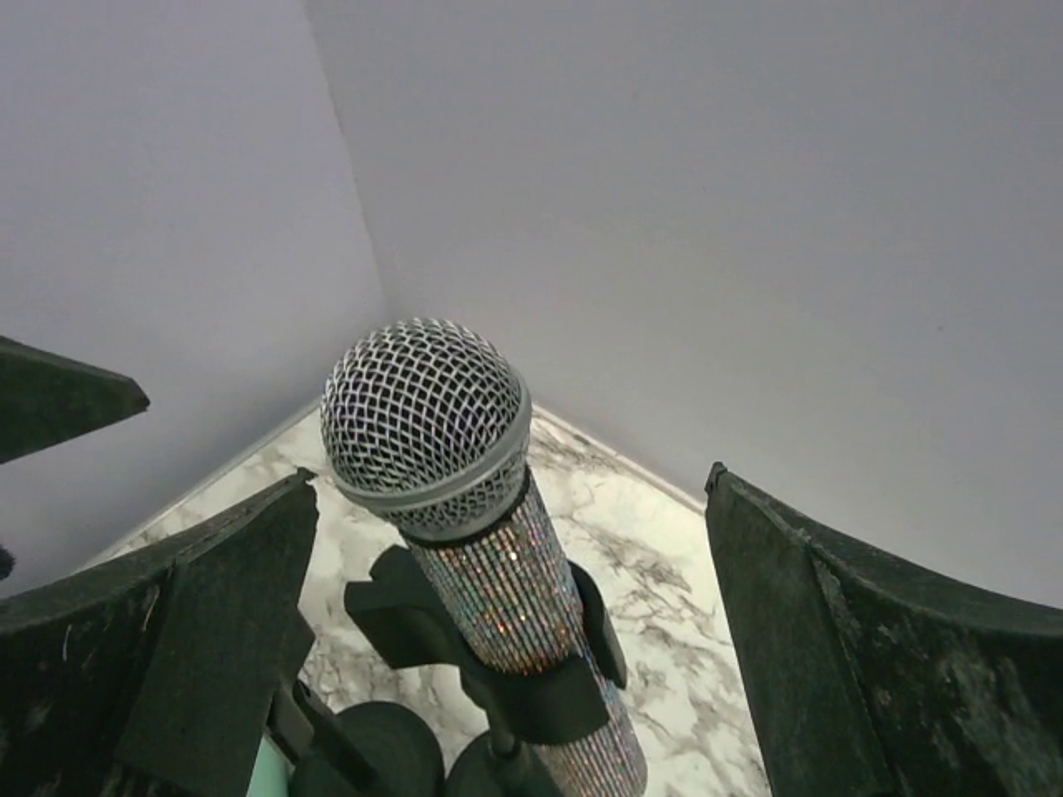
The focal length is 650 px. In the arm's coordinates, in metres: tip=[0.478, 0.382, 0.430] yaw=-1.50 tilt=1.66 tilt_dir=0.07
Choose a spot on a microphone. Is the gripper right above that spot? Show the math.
Microphone: at (474, 517)
Where the gripper would land: (510, 500)
Offset right in the picture ≈ -0.009 m
Offset up in the picture ≈ -0.002 m
Picture right, in the arm's axes = (cos(yaw), sin(yaw)) = (cos(-1.50), sin(-1.50)) = (0.071, -0.997)
Picture up, in the arm's axes = (-sin(yaw), cos(yaw)) = (0.997, 0.071)
Move = offset right · picture right + offset up · picture up = -0.009 · (0.071, -0.997) + (-0.002) · (0.997, 0.071) = (-0.003, 0.009) m
New position = tip + move = (0.478, 0.382) + (-0.003, 0.009) = (0.475, 0.391) m
Distance to move = √((-0.003)² + 0.009²) = 0.009 m
Lined up (within 0.02 m)? 0.009 < 0.02, so yes
